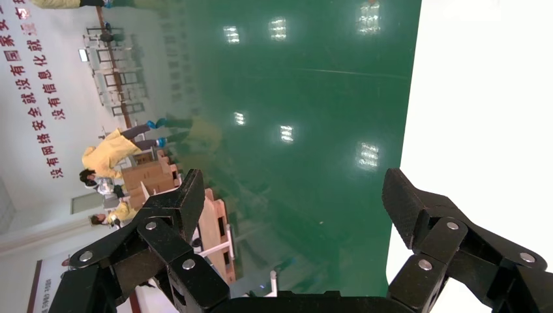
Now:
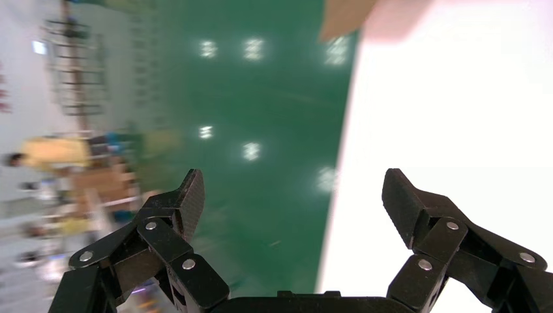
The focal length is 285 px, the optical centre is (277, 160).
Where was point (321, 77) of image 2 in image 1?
[356, 48]
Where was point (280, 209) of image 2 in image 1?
[323, 189]
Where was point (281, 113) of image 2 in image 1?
[316, 91]
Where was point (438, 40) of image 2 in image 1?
out of view
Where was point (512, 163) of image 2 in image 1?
out of view
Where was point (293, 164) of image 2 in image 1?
[333, 142]
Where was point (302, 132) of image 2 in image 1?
[339, 108]
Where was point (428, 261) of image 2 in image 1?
on the gripper
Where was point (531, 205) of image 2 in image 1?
out of view
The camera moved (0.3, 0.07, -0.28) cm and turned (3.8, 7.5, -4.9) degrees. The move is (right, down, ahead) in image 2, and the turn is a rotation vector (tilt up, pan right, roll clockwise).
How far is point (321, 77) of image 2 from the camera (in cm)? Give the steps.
In image 1: (356, 48)
Lens distortion: small
Without the rotation = (356, 48) rotated by (-3.8, -7.5, 4.9) degrees = (324, 77)
Parallax in x = 324 - 321 = 3 px, too small to triangulate
Estimated depth ~ 36.5 cm
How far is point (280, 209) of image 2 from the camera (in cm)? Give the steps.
In image 1: (323, 189)
Lens distortion: small
Without the rotation = (323, 189) rotated by (-3.8, -7.5, 4.9) degrees = (282, 210)
Parallax in x = 282 - 280 = 2 px, too small to triangulate
Estimated depth ~ 48.0 cm
